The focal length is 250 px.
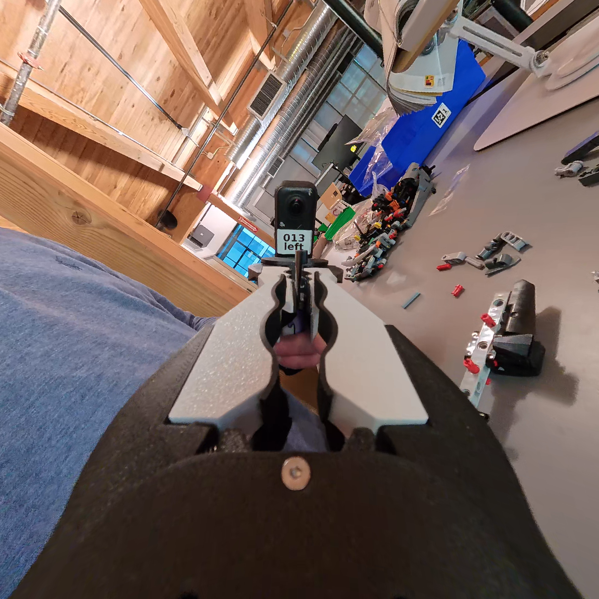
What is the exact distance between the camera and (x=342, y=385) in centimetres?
7.2

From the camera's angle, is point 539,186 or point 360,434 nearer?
point 360,434

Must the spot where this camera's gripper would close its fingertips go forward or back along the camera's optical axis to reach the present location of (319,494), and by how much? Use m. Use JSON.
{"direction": "back", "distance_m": 0.106}

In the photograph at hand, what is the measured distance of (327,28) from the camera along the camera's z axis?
4158 mm

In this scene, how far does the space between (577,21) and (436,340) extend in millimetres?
516

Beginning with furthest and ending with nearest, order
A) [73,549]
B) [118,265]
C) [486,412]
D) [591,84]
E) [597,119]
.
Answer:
[118,265], [591,84], [597,119], [486,412], [73,549]

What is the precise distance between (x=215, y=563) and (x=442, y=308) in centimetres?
24.1

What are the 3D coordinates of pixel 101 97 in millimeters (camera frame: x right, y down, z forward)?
(-2011, -2053, 2558)

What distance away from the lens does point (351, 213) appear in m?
2.01

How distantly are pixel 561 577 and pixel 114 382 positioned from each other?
24.8 cm

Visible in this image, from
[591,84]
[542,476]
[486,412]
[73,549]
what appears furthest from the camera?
[591,84]

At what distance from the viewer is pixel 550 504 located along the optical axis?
0.344 ft

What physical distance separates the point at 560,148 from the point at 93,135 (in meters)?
3.23

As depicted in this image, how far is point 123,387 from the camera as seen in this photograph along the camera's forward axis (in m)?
0.20

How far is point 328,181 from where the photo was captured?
76.98 inches

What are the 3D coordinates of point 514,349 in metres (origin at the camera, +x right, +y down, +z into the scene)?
(0.113, 0.026, 0.131)

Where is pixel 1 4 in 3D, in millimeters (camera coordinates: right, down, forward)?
(-1901, -1885, 1604)

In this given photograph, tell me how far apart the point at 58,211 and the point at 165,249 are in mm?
283

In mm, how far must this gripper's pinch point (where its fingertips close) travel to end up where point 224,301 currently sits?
676

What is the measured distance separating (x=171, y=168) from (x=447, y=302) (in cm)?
447.2

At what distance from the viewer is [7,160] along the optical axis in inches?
25.82

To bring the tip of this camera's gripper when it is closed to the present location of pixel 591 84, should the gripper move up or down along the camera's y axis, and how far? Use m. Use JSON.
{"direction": "up", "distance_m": 0.187}

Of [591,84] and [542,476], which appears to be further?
[591,84]

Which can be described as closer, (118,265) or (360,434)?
(360,434)

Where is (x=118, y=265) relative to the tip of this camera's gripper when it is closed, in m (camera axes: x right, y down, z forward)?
(-0.533, -0.086, 0.586)

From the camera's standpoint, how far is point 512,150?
289 mm

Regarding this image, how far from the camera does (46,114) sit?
1.83 m
